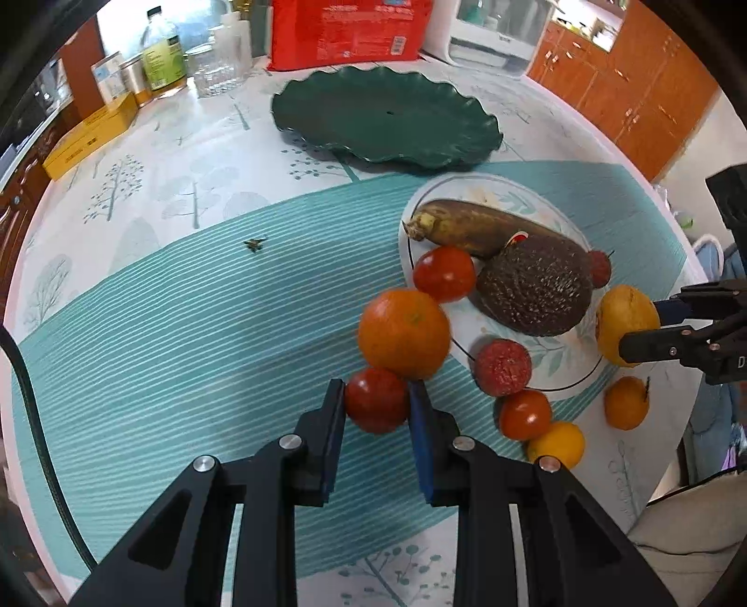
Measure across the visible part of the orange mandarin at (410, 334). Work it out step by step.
True span: about 4.3 cm
Endpoints: (361, 316), (449, 348)
Span in pixels = sqrt((449 - 361)^2 + (348 - 316)^2) = 94 px
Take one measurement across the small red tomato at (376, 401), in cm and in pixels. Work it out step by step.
True span: about 2.8 cm
Endpoints: (374, 434), (379, 369)
Span in pixels = sqrt((379 - 374)^2 + (434 - 369)^2) = 65 px
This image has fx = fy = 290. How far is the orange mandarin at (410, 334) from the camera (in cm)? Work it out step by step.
Distance = focal length * true span / span in pixels = 290 * 4.3 / 94 = 13.3 cm
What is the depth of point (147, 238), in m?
0.17
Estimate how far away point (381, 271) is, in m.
0.18
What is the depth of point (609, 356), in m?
0.14
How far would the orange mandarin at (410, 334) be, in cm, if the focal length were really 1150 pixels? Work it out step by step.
Distance = focal length * true span / span in pixels = 1150 * 4.3 / 94 = 52.6 cm
